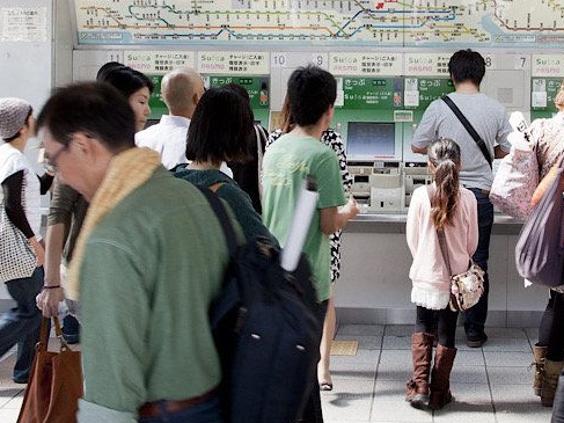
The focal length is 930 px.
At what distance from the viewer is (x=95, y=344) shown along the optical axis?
1.87 m

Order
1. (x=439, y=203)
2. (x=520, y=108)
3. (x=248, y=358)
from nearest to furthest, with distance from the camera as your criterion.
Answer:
(x=248, y=358) → (x=439, y=203) → (x=520, y=108)

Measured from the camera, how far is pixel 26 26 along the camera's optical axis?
621 cm

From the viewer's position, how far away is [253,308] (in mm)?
1872

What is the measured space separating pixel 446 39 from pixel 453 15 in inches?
6.6

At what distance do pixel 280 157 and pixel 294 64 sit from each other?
8.92 ft

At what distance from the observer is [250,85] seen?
6215mm

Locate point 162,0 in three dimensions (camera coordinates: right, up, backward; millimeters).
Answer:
(-802, 1429, -6389)

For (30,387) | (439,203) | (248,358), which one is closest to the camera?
(248,358)

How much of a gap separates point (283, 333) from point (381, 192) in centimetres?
409

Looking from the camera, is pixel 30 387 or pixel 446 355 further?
pixel 446 355

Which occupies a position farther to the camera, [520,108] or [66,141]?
[520,108]

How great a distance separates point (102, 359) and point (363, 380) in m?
3.24

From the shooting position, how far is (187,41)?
6.38m

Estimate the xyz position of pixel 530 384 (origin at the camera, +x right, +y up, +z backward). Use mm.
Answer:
(1313, -914, -4806)

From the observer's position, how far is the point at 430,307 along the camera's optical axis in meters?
4.30

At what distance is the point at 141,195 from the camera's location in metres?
1.91

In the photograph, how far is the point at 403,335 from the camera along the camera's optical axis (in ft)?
19.3

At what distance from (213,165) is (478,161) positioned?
8.95ft

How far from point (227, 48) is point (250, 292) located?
461 cm

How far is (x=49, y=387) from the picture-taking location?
2.87 m

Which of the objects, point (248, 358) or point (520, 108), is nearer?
point (248, 358)

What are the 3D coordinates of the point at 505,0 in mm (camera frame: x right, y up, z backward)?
(1486, 1407, -6052)
